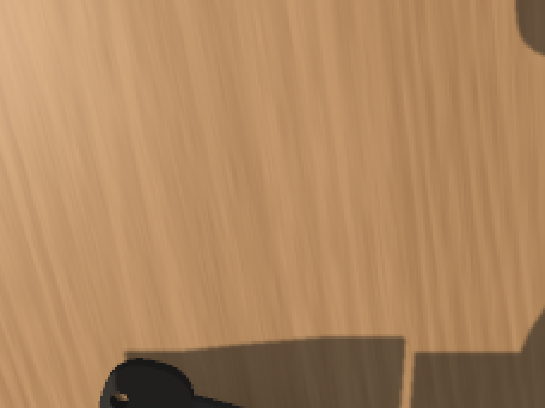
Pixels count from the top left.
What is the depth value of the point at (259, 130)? 14.2 cm
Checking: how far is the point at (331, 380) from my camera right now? 15.7 cm
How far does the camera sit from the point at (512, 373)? 15.6 cm
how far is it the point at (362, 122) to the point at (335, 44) 1.5 cm
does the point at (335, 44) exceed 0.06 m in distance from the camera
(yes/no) Yes
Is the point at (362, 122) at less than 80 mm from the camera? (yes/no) No
